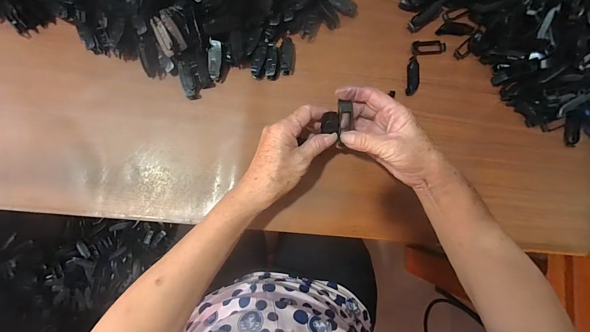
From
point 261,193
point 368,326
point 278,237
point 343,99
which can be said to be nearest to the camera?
point 261,193

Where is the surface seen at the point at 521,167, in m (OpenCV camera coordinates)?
(0.342, 0.002, 0.452)

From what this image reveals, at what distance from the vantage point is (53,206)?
0.349m

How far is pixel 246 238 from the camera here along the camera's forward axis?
0.583m

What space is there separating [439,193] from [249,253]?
388 mm

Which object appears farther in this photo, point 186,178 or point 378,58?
point 378,58

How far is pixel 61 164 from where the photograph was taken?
0.357 metres

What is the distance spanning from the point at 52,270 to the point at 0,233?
156mm

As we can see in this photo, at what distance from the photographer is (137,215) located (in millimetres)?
358

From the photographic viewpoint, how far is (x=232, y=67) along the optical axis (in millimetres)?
399

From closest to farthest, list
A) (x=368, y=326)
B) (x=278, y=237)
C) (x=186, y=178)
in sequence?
(x=186, y=178), (x=368, y=326), (x=278, y=237)

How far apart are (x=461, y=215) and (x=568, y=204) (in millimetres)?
273

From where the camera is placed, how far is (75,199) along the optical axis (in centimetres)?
35.5

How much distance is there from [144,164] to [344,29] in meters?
0.344

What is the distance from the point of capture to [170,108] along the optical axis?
14.97 inches

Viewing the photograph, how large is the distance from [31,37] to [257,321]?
0.464 meters

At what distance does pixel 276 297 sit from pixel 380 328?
800 mm

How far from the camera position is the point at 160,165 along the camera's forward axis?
368 mm

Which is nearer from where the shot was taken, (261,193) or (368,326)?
(261,193)

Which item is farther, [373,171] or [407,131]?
[373,171]

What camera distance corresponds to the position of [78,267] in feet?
2.351

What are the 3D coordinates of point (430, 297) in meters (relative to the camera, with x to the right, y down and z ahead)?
(0.438, 0.425, 0.961)

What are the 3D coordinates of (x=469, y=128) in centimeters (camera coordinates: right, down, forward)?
(26.0, -5.7, 44.2)
